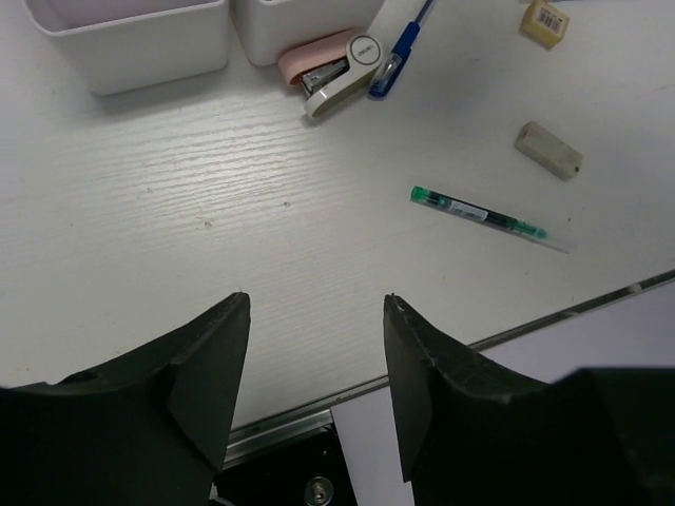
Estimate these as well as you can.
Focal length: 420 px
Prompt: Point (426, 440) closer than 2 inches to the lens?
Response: no

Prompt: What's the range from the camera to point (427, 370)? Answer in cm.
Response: 8.1 centimeters

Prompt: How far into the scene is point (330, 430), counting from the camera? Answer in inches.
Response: 11.0 inches

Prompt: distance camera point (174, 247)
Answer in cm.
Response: 26.6 centimeters

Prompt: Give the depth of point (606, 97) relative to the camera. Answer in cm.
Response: 34.7 centimeters

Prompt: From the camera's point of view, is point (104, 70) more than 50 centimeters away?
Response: no

